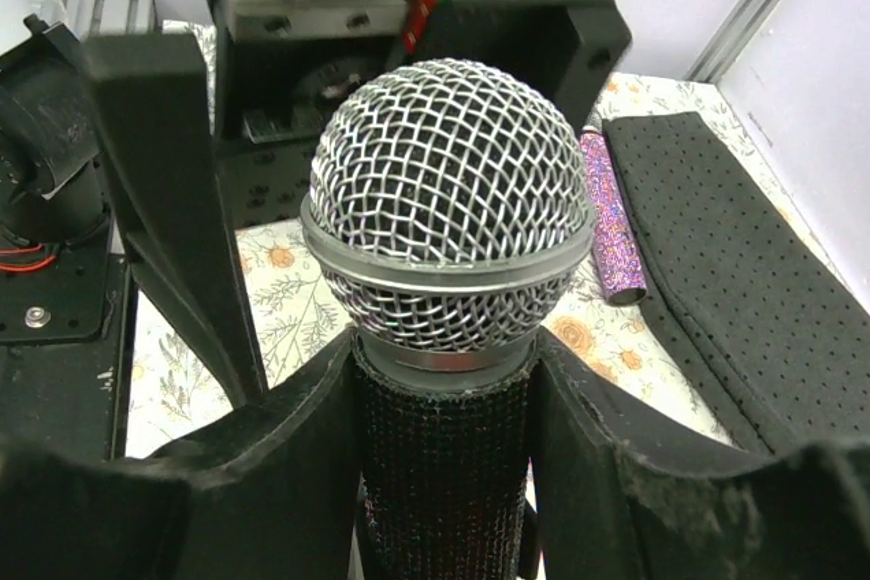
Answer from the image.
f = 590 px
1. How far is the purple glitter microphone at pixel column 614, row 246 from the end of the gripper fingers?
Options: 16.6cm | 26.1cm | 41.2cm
41.2cm
